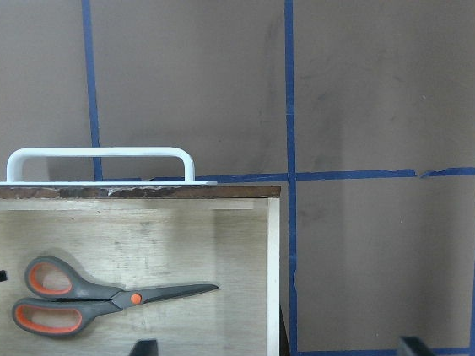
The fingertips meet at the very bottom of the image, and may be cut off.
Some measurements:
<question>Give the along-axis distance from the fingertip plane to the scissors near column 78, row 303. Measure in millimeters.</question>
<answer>219 mm.</answer>
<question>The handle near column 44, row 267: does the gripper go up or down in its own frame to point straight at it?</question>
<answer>Down.</answer>
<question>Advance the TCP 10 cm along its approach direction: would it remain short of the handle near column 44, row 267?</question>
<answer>Yep.</answer>
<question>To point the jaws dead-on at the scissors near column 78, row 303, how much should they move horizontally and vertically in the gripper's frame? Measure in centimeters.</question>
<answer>Left 17.7 cm / down 6.1 cm.</answer>
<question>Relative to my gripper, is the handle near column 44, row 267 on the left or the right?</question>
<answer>Left.</answer>
